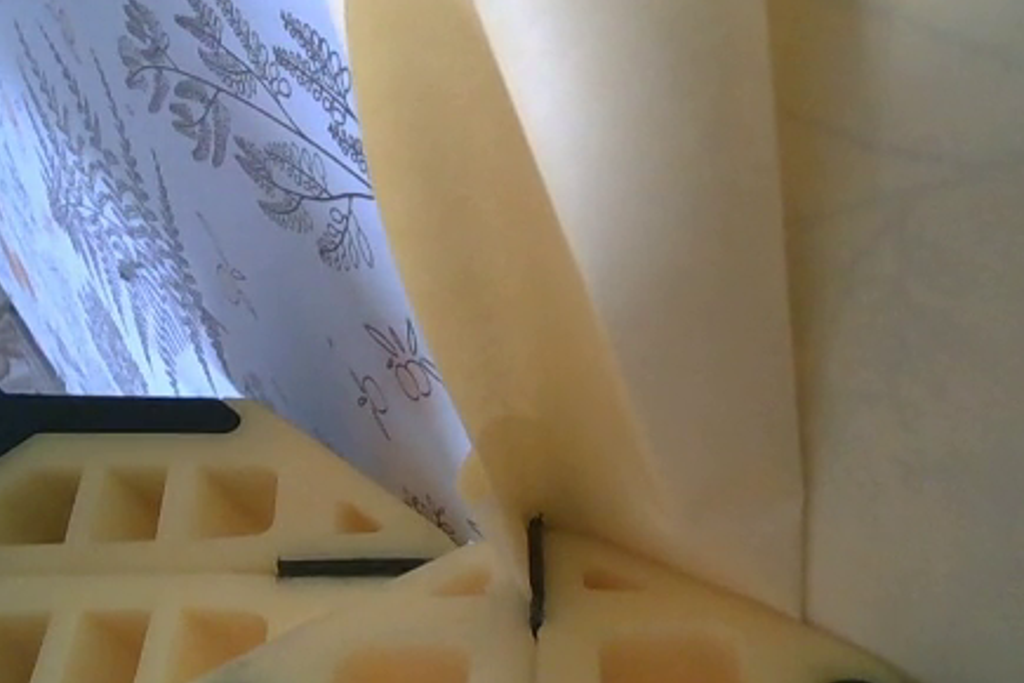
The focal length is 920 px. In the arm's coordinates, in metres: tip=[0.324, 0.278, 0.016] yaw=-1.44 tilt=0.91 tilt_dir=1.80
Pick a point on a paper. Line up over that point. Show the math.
Paper: pixel (989, 137)
Spot straight below the gripper: (578, 552)
Error right in the picture ≈ 0.031 m
Error up in the picture ≈ 0.058 m
Picture right, in the arm's axes = (cos(yaw), sin(yaw)) = (cos(-1.44), sin(-1.44)) = (0.130, -0.991)
Picture up, in the arm's axes = (-sin(yaw), cos(yaw)) = (0.991, 0.130)
Move = error right · picture right + error up · picture up = 0.031 · (0.130, -0.991) + 0.058 · (0.991, 0.130) = (0.062, -0.023) m
Target = tip + move = (0.324, 0.278) + (0.062, -0.023) = (0.386, 0.255) m
Distance to move = √(0.062² + (-0.023)²) = 0.066 m
Lined up already (within 0.02 m)? 0.066 ≥ 0.02, so no
